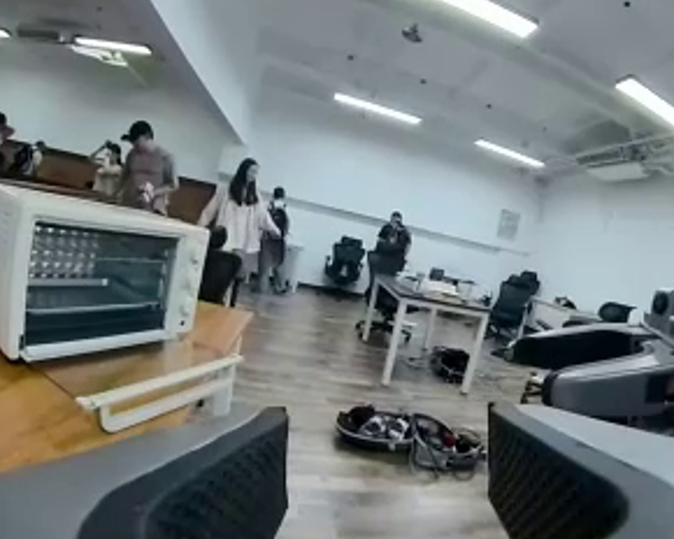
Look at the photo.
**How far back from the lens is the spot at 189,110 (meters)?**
4.98 m.

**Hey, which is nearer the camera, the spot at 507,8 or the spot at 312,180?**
The spot at 507,8.

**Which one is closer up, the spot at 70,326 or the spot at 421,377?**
The spot at 70,326.

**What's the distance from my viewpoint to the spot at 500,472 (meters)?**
0.10 m.

